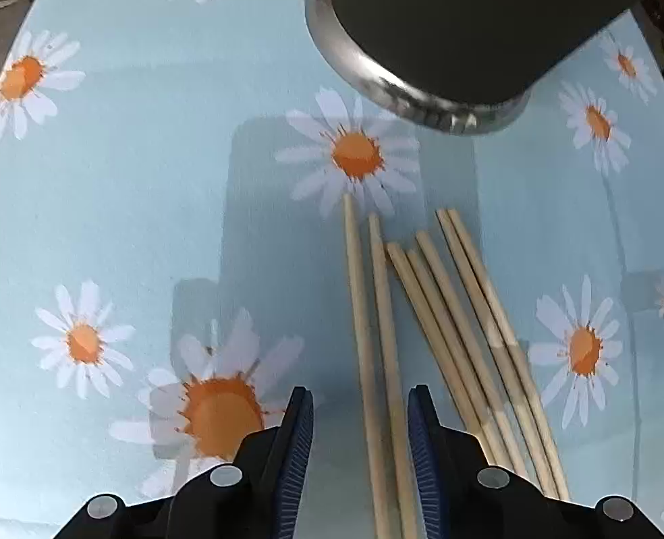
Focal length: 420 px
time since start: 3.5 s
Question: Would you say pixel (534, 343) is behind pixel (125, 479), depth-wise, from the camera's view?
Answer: yes

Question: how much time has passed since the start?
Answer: 3.5 seconds

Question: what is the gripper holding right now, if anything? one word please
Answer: nothing

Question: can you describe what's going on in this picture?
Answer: several thin wooden sticks that look like chopsticks lie on a light blue cloth printed with white and orange daisies. two black gripper fingers reach in from the bottom, on either side of a couple of the sticks. a dark object with a shiny metallic rim pokes in at the top.

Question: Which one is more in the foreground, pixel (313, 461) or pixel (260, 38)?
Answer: pixel (313, 461)

